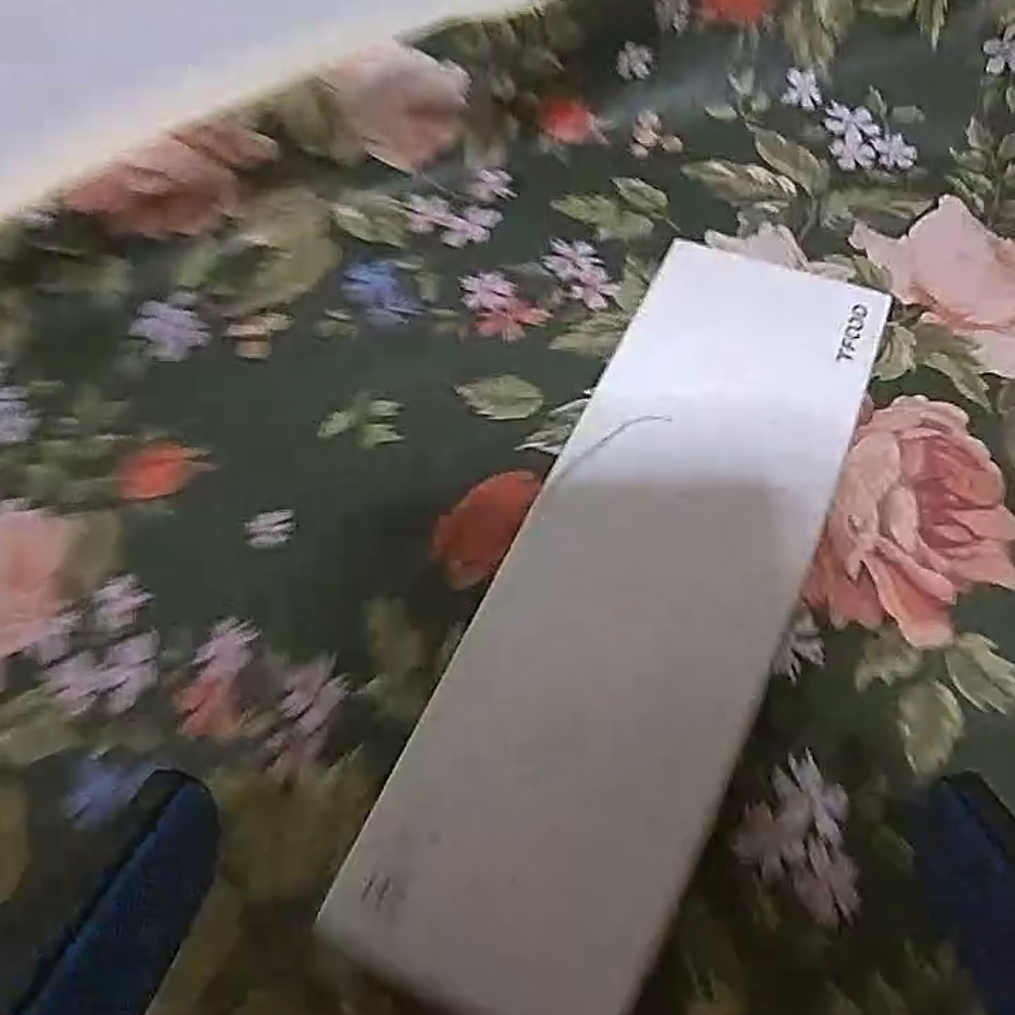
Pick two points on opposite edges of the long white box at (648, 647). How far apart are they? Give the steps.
True size ≈ 5.1 cm
Opposite edges: (496, 578), (759, 697)
Apparent size = √((759 − 496)² + (697 − 578)²) = 289 px
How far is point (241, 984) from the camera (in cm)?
12.7
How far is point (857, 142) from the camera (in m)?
0.205
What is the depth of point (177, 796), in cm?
9.8
